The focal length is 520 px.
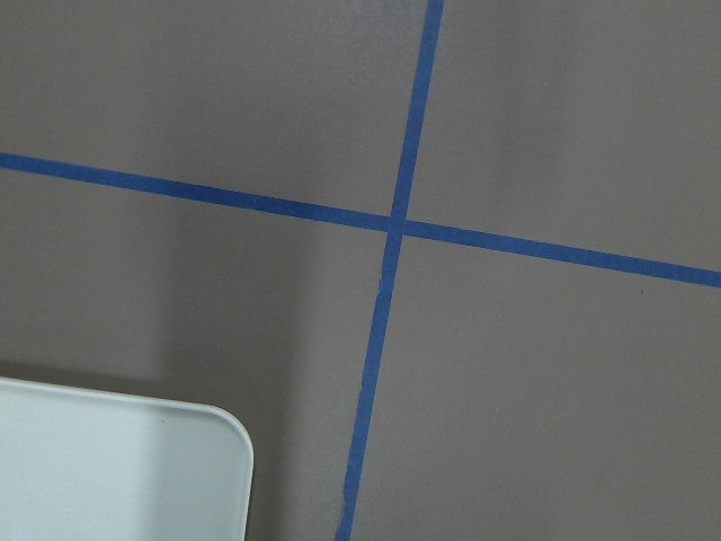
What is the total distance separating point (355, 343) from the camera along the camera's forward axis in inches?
13.53

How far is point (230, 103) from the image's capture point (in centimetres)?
33.4

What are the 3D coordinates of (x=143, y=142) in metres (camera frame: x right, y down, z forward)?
(-0.140, -0.081, 0.335)

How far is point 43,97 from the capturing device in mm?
333

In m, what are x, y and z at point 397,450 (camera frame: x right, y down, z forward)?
(0.024, 0.122, 0.348)

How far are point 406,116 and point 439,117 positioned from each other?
0.072 ft

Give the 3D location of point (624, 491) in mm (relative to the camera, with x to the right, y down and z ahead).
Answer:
(179, 151, 351)

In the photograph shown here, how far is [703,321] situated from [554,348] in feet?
0.330

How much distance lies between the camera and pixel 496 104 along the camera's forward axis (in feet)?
1.098

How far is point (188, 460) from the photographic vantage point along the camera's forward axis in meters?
0.344

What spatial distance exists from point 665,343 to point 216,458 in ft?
1.008

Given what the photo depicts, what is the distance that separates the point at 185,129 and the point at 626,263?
30.1 centimetres

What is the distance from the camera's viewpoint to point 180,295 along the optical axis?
1.119 ft

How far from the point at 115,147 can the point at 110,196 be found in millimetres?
32

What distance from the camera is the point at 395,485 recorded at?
350mm

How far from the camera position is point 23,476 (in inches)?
13.57

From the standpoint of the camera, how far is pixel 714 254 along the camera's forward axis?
34.1 centimetres

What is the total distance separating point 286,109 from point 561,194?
0.186 meters
